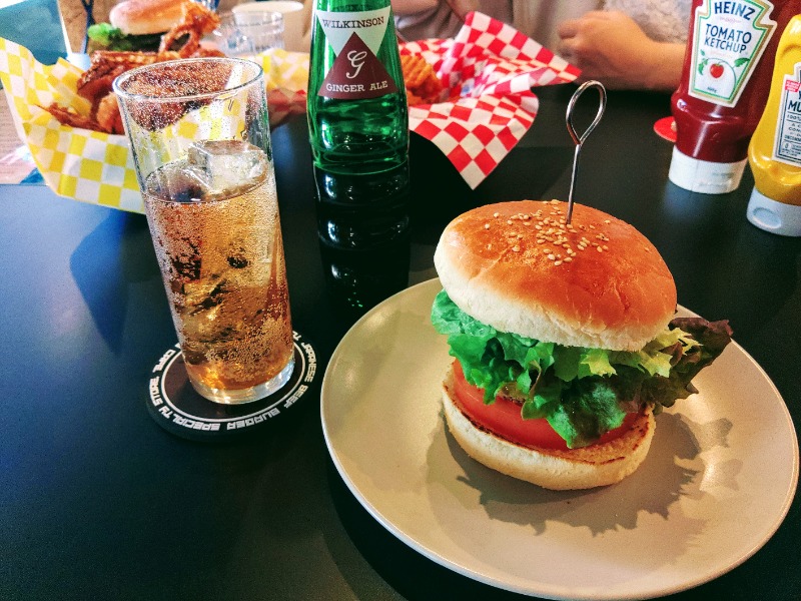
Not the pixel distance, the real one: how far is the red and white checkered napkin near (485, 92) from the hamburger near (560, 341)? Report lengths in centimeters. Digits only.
32.6
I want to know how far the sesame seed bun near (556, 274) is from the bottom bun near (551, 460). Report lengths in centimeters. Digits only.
7.7
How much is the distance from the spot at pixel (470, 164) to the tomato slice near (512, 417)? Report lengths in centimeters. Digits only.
23.4
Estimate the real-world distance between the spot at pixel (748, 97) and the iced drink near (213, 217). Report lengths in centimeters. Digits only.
36.3
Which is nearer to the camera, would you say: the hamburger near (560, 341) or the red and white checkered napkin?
hamburger
